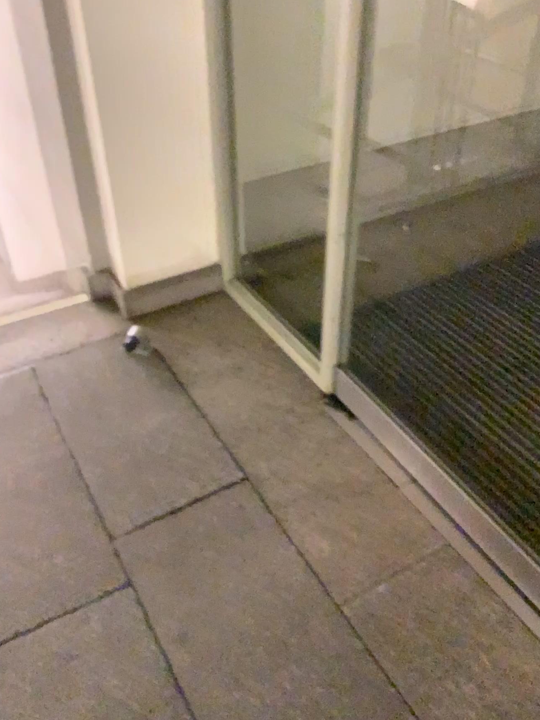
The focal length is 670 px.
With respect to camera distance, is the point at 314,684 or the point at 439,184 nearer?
the point at 314,684

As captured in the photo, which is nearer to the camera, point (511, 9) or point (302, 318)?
point (302, 318)

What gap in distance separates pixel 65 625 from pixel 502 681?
0.87 meters

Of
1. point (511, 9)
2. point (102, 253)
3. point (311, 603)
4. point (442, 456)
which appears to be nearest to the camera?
point (311, 603)

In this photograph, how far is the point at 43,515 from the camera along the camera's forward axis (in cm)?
162

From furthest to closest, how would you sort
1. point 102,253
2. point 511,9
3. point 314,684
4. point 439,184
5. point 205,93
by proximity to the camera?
point 439,184 > point 511,9 > point 102,253 > point 205,93 > point 314,684

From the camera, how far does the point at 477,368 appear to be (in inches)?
81.0

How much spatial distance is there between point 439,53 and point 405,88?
0.61ft

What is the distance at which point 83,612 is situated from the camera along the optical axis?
4.62 ft

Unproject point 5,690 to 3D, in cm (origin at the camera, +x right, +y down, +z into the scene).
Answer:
(-51, 63, 129)

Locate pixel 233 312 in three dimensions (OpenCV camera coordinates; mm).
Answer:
(-126, -163, 2301)

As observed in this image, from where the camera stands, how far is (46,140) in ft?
8.01

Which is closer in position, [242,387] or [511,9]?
[242,387]

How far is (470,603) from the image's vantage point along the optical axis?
1.43 meters

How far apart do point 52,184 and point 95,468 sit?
1.32 metres

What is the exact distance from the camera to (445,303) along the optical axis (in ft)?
7.66

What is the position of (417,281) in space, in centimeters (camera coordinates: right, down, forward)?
(54, -29, 245)

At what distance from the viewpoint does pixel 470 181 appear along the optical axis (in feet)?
9.51

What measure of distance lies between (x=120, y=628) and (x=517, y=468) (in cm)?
103

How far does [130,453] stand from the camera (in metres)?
1.78

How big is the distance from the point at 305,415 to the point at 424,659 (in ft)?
2.39

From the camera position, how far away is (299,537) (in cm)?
157

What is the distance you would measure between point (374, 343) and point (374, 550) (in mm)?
781
